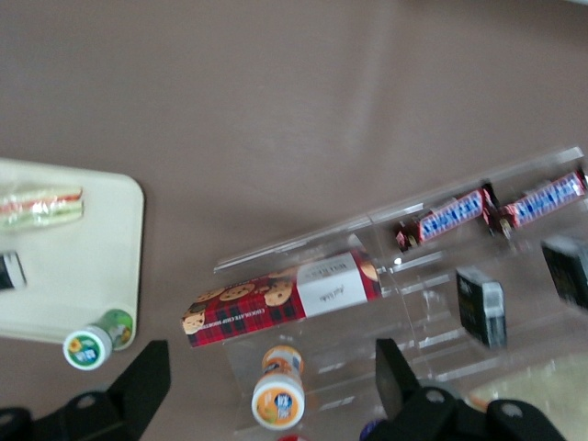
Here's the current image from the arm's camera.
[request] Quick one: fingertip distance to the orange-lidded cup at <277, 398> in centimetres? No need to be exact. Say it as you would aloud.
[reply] Twenty-five centimetres.
